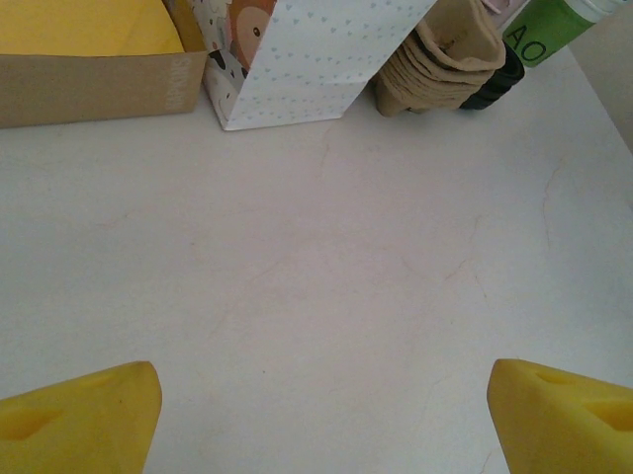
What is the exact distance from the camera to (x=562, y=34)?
1.588ft

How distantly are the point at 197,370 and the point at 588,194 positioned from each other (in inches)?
20.17

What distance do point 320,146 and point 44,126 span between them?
19.3 centimetres

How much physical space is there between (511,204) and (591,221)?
5.51 inches

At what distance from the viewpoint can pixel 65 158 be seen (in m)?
0.233

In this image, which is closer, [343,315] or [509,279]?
[343,315]

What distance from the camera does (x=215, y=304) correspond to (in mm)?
239

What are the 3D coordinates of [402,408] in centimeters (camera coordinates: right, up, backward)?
(5.9, -11.9, -26.7)

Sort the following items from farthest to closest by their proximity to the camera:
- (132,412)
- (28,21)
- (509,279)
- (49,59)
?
(509,279) → (28,21) → (49,59) → (132,412)

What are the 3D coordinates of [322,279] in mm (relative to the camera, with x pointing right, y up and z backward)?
(4, -31, -278)

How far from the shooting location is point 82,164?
0.776 feet

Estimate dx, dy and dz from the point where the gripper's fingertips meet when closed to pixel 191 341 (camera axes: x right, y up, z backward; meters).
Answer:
(-0.075, -0.026, -0.132)

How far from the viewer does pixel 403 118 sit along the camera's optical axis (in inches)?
15.22

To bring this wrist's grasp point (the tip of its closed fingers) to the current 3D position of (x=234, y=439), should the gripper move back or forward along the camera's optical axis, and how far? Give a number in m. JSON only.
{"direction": "forward", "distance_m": 0.122}

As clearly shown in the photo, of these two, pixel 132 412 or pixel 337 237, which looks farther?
pixel 337 237

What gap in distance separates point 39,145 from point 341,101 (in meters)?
0.212

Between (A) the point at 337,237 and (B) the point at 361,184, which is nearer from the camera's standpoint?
(A) the point at 337,237

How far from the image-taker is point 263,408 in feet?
0.750

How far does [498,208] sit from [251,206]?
0.263m

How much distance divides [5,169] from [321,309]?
20.7 centimetres

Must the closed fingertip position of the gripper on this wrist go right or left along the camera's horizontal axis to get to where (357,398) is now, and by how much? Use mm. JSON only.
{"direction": "right", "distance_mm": 25}

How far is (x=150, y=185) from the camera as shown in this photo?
25.0 centimetres

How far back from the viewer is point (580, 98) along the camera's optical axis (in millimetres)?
592

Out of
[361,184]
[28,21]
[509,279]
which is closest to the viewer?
[28,21]

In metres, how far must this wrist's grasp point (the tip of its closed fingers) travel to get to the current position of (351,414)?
0.177

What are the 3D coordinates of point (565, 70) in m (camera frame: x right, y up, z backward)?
(0.391, 0.262, -0.606)

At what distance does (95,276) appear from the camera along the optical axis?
0.217 m
